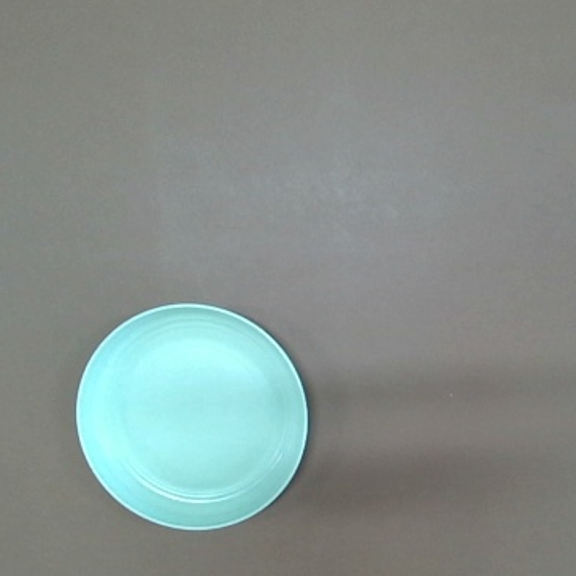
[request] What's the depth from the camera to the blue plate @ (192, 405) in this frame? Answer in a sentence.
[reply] The estimated depth of the blue plate @ (192, 405) from the camera is 54.2 cm.
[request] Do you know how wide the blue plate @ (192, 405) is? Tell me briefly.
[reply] The width of the blue plate @ (192, 405) is 19.9 cm.
